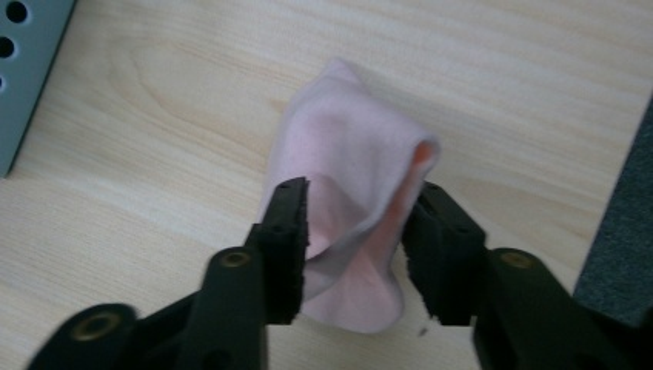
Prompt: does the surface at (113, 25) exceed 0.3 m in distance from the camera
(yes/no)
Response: No

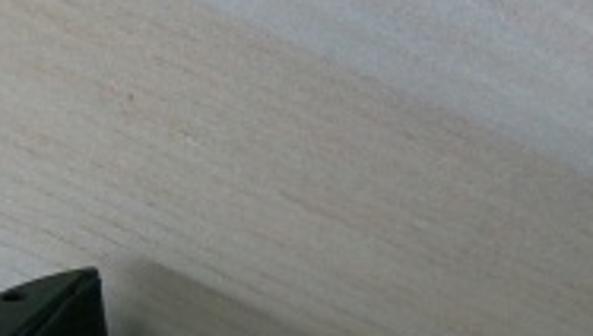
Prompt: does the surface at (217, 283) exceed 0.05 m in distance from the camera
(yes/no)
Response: Yes

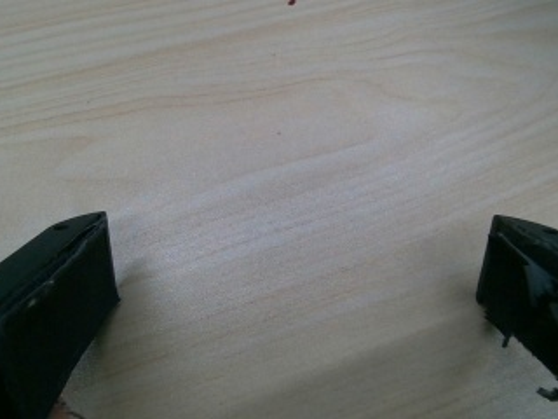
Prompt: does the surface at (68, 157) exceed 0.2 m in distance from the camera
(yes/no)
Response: No

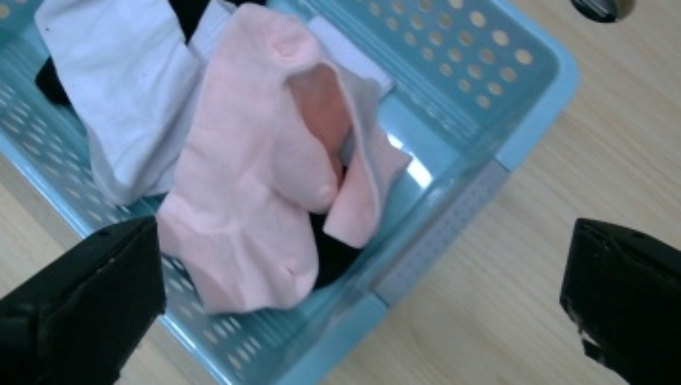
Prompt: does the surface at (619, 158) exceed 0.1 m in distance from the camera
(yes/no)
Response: Yes

